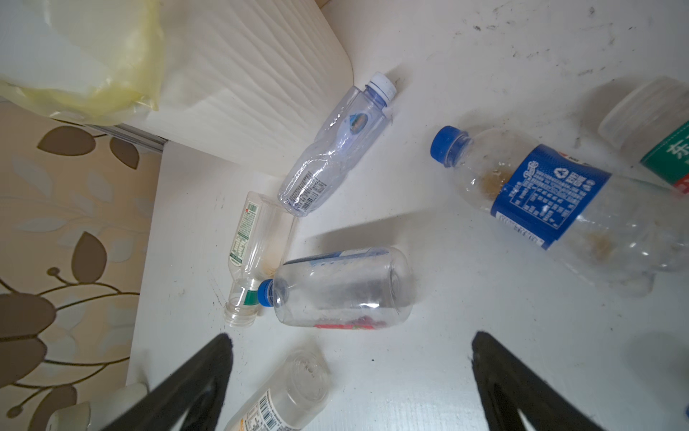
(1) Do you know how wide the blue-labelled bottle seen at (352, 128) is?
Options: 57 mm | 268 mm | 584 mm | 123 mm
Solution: 57 mm
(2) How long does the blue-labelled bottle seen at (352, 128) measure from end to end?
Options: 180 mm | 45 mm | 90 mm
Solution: 180 mm
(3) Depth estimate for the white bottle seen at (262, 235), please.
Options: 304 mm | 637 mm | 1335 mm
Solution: 304 mm
